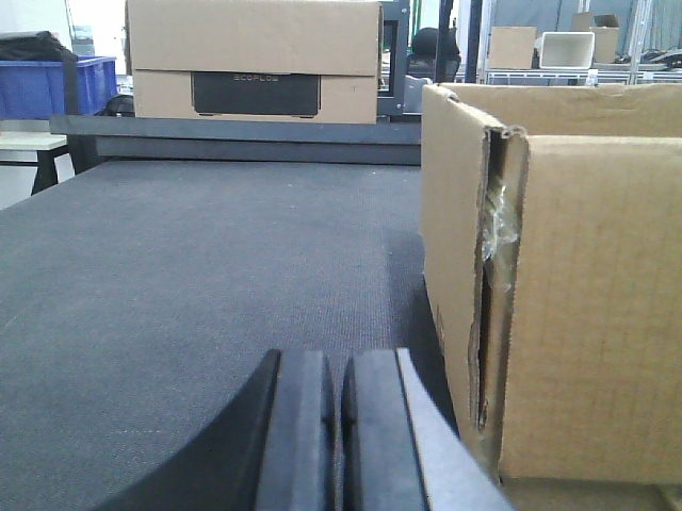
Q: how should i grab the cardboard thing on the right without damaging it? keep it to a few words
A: grip a side wall gently
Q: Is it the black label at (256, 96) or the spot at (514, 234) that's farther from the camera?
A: black label at (256, 96)
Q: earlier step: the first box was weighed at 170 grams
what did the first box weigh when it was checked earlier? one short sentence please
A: it weighed 170 grams.
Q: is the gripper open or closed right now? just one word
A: closed
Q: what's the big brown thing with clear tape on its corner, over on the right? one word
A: box
